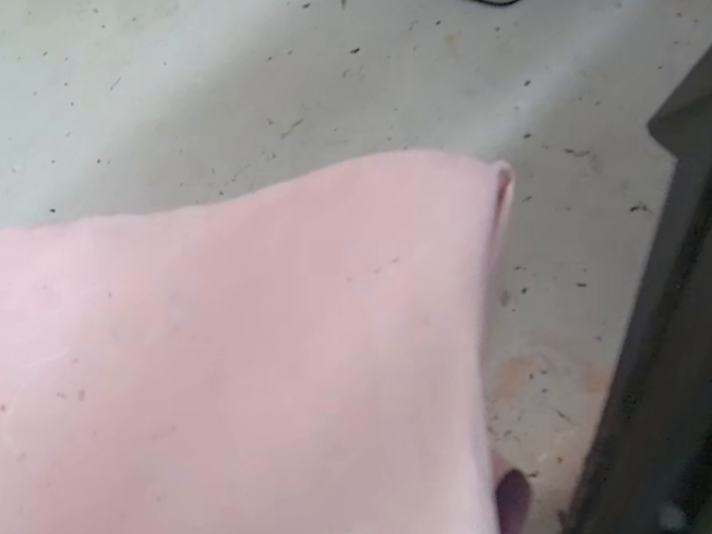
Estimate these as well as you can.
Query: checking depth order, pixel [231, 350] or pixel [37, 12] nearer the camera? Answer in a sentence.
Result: Pixel [231, 350] is in front.
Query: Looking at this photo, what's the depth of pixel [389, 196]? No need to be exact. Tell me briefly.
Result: Roughly 0.12 m.
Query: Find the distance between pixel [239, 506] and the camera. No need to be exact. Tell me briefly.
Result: Looks like 0.09 m.
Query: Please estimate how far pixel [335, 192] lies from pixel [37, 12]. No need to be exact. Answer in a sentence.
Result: That's roughly 0.29 m.
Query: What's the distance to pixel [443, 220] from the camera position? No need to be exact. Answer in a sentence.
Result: The camera is 0.12 m from pixel [443, 220].
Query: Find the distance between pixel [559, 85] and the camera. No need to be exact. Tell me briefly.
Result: 0.26 m, roughly.
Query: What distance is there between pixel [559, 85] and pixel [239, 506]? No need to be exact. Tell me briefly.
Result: Roughly 0.20 m.
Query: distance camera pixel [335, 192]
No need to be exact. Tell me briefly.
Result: Somewhere near 0.13 m.
